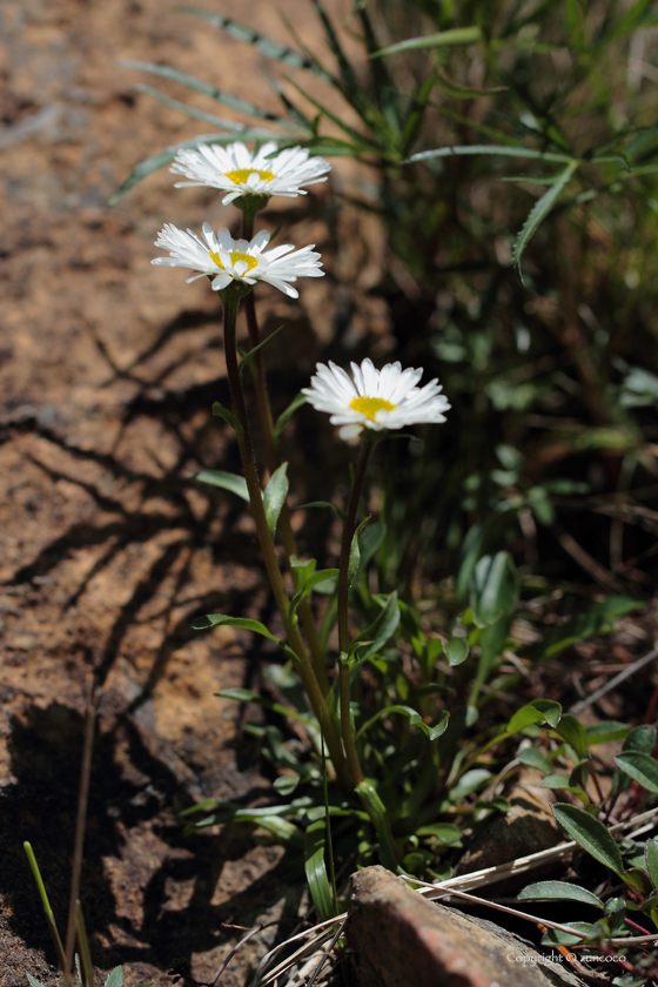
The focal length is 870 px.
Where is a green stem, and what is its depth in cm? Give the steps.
Pixel: (268, 545)
Edges: (222, 291), (346, 789)
Size in pixels = √((346 − 222)² + (789 − 291)²) = 513 px
Real size ≈ 10.4 cm
Distance = focal length × real size / size in pixels = 870 × 10.4 / 513 = 17.6 cm
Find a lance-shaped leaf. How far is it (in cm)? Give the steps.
Pixel: (488, 150)
Edges: (403, 161), (569, 155)
Size in pixels = √((569 − 403)² + (161 − 155)²) = 166 px
Real size ≈ 4.1 cm
Distance = focal length × real size / size in pixels = 870 × 4.1 / 166 = 21.5 cm
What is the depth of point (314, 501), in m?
0.259
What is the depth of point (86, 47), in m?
0.298
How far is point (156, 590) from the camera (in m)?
0.226
